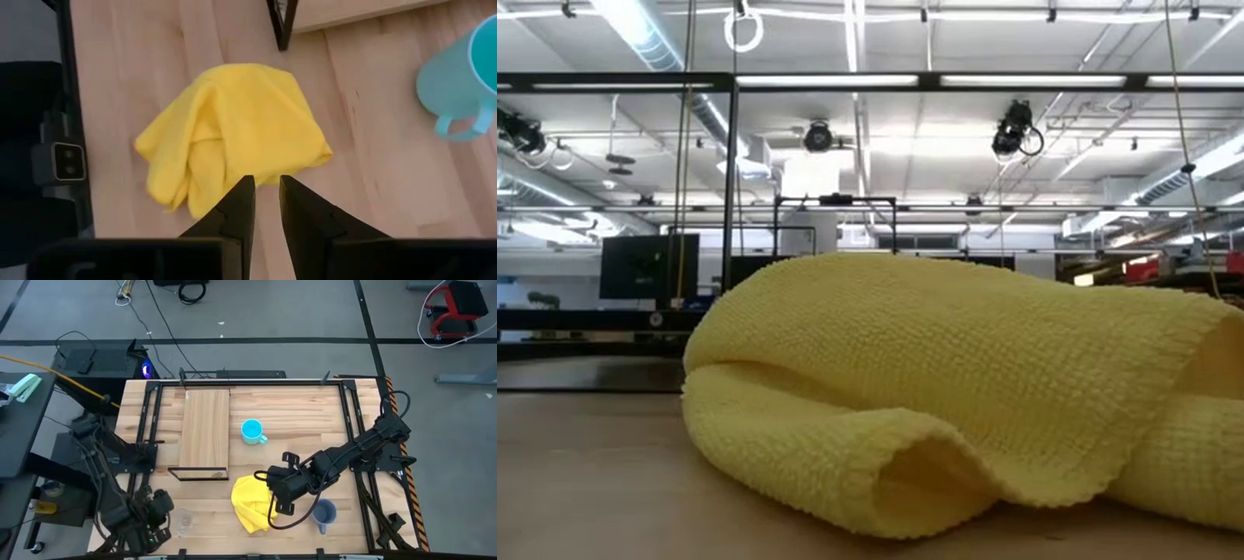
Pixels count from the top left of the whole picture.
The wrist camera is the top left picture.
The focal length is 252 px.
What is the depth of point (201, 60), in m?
0.327
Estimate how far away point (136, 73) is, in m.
0.328
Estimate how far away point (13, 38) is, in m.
0.342
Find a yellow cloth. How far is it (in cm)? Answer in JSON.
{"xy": [232, 133], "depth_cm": 27.3}
